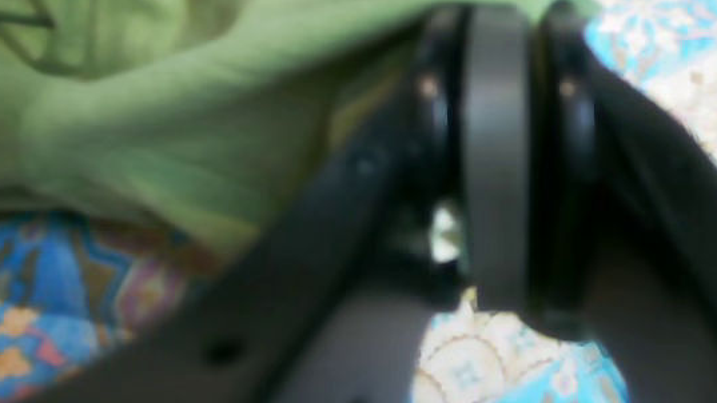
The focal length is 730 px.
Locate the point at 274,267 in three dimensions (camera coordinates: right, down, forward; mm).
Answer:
(-7, 6, 74)

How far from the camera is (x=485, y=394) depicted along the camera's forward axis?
0.33 metres

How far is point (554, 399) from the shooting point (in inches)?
12.71

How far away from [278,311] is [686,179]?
4.3 cm

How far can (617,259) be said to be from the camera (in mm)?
84

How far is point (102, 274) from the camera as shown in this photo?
0.35m

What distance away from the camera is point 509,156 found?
9.4cm

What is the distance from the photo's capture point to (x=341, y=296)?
0.230 feet

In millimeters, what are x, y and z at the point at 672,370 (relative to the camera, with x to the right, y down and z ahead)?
(31, 17, 71)

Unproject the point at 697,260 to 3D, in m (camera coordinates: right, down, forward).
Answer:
(0.031, 0.006, 0.065)

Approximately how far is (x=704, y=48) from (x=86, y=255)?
12.68 inches

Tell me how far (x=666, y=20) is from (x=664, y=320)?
1.169 ft

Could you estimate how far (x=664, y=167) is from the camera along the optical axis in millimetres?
76

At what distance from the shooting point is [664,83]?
1.199ft

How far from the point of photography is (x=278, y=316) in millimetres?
68
